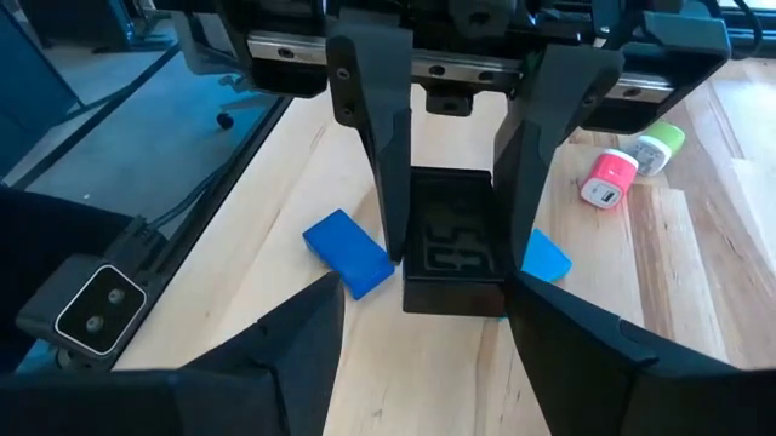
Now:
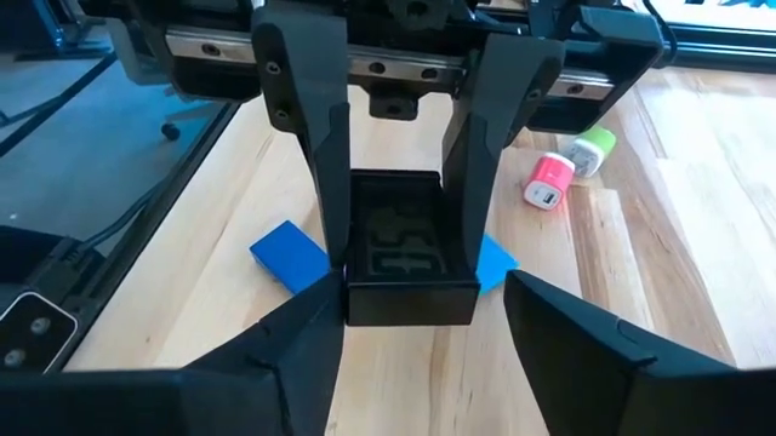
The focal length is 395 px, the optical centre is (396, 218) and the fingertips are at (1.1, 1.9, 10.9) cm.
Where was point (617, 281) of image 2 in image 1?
[681, 287]
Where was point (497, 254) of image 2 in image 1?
[551, 253]
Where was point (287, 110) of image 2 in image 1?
[352, 109]
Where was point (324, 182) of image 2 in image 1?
[386, 181]
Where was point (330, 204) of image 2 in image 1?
[391, 201]
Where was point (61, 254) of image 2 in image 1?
[133, 232]
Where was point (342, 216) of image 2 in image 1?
[401, 212]
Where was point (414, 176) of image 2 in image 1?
[467, 175]
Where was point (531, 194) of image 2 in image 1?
[589, 192]
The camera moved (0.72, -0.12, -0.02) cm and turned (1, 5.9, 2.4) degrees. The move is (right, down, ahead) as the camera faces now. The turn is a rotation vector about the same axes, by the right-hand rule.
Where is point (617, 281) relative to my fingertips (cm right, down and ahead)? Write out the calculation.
Same point in image 1: (681, 287)
Lens distortion: small
Corrected for the turn = (681, 287) rotated by (-1, -5.9, -2.4) degrees = (626, 279)
Disparity in x = 626 - 617 = 9 px, too small to triangulate
Depth: about 27.4 cm
Right of the camera: about 15.5 cm
Down from the camera: about 4.4 cm
From the fingertips = (right, down, depth) - fingertips = (15.5, 4.4, 27.4) - (1.1, 1.9, 10.9) = (14.4, 2.5, 16.5) cm
Is that point where the fingertips would close? no
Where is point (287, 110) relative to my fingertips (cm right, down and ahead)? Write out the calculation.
Same point in image 1: (352, 109)
Lens distortion: small
Corrected for the turn = (352, 109) rotated by (-1, -5.9, -2.4) degrees = (306, 117)
Disparity in x = 306 - 287 = 19 px
Pixels from centre = 306 - 396 = -90 px
Depth = (focal length * move right - pixels from centre * move ahead) / disparity = (395 * 0.72 - (-90) * (-0.02)) / 19 = (284.4 - 1.8) / 19 = 282.6 / 19 = 14.9 cm
Right of the camera = (x - centre x) * depth / focal length = (287 - 396) * 14.9 / 395 = -4.1 cm
Down from the camera = (y - centre y) * depth / focal length = (110 - 218) * 14.9 / 395 = -4.1 cm
From the fingertips = (right, down, depth) - fingertips = (-4.1, -4.1, 14.9) - (1.1, 1.9, 10.9) = (-5.2, -6.0, 4.0) cm
Is that point where the fingertips would close? no
